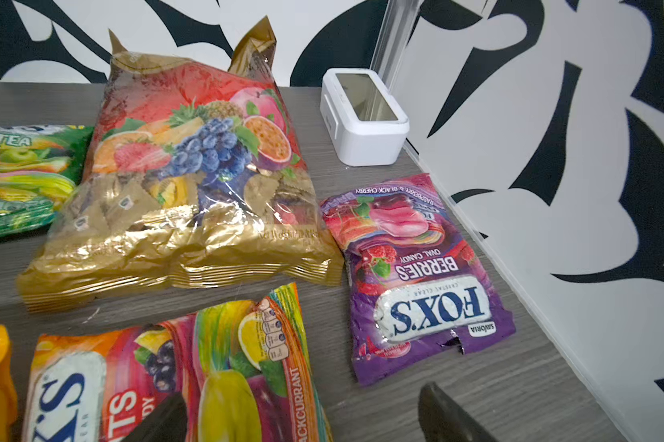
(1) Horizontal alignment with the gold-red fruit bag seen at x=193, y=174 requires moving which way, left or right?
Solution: Left.
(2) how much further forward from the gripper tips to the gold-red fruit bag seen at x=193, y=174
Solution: 119 mm.
